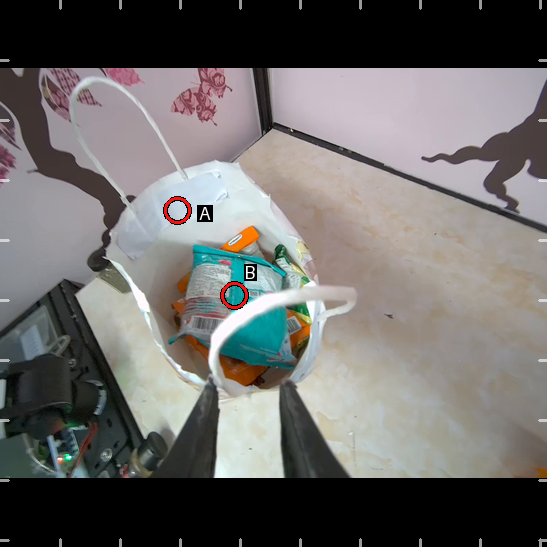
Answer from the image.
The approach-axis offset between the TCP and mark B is 15.1 cm.
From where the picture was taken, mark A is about 29.2 cm away.
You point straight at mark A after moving 8.5 cm to the left and 1.1 cm up.
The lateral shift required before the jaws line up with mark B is 1.2 cm to the left.
